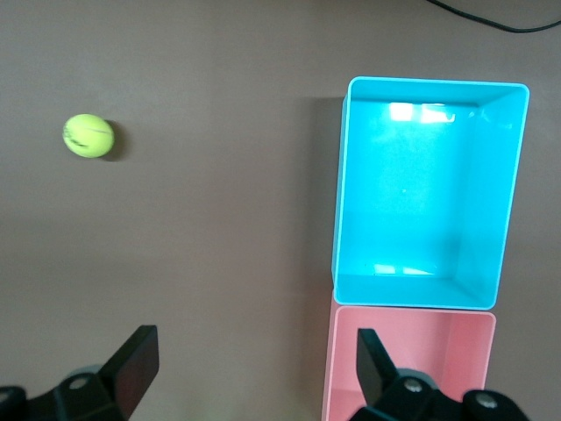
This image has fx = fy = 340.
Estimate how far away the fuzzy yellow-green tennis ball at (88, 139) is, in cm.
51.4
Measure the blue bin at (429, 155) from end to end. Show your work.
Real span ≈ 32.3 cm
Endpoints: (421, 306), (437, 81)
Span in the image = √((437 - 421)² + (306 - 81)²) = 226 px
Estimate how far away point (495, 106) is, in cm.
50.2
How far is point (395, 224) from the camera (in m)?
0.578
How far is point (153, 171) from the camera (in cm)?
56.7
